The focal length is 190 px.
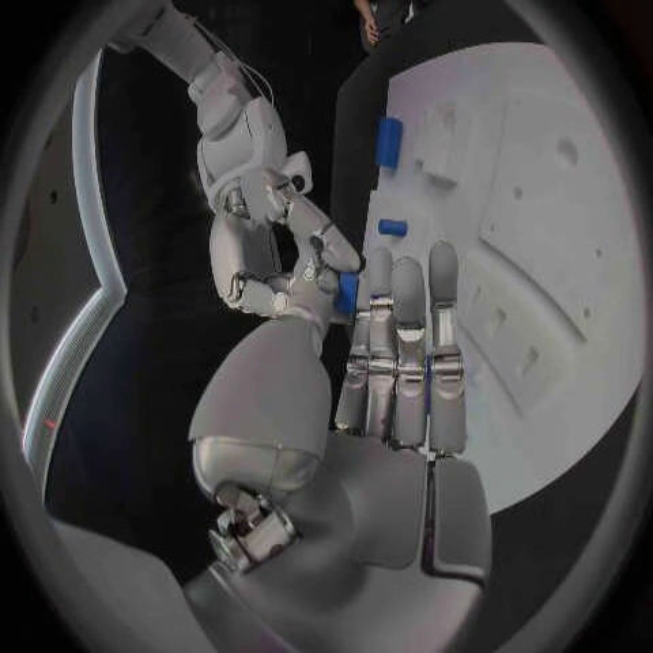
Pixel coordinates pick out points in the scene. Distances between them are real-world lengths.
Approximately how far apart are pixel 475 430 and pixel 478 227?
6.06 inches

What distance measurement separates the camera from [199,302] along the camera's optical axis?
3.616 ft

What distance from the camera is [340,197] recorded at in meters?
0.510

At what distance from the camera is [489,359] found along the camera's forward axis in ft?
0.397

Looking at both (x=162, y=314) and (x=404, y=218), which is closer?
(x=404, y=218)

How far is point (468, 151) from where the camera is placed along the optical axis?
110 millimetres

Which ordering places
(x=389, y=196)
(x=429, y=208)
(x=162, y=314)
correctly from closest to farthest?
(x=429, y=208)
(x=389, y=196)
(x=162, y=314)

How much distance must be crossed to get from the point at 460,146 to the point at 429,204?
0.227 feet

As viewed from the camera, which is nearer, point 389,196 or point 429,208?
point 429,208

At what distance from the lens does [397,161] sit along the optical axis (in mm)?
215

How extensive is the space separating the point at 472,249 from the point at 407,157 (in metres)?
0.144

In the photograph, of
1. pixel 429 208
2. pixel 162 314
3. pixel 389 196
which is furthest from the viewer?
pixel 162 314

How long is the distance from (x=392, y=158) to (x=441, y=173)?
11.1 cm

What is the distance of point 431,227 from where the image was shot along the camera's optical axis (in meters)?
0.180

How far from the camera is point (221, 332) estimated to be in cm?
98.4

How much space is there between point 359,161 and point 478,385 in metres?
0.412

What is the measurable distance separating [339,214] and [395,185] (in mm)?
326

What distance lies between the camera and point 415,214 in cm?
19.2

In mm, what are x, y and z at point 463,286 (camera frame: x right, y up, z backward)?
(126, 31, -145)

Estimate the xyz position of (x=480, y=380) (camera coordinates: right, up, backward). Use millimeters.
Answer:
(141, -39, -135)

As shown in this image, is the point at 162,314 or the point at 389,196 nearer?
the point at 389,196

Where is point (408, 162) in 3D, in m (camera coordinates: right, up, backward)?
(0.106, 0.176, -0.196)

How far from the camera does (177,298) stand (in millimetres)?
1114
